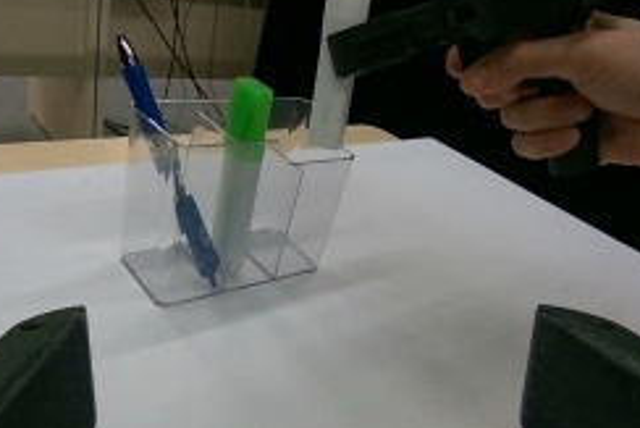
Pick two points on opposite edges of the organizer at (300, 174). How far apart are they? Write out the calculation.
Actual size ≈ 13.5 cm
Edge pixels: (123, 203), (340, 198)
Size in pixels = √((340 − 123)² + (203 − 198)²) = 217 px
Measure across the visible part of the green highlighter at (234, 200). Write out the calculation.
Actual size ≈ 11.0 cm
Edge pixels: (223, 271), (255, 79)
Size in pixels = √((255 − 223)² + (271 − 79)²) = 195 px
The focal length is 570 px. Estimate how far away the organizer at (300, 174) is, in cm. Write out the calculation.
Depth = focal length × actual size ÷ size in pixels = 570 × 13.5 ÷ 217 = 35.5 cm
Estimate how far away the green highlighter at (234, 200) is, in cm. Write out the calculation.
Depth = focal length × actual size ÷ size in pixels = 570 × 11.0 ÷ 195 = 32.2 cm
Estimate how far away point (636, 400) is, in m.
0.074
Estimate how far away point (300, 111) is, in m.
0.374
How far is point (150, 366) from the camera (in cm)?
29.6
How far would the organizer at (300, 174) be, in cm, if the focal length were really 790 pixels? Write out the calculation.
Depth = focal length × actual size ÷ size in pixels = 790 × 13.5 ÷ 217 = 49.1 cm
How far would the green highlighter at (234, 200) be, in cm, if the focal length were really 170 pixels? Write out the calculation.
Depth = focal length × actual size ÷ size in pixels = 170 × 11.0 ÷ 195 = 9.6 cm
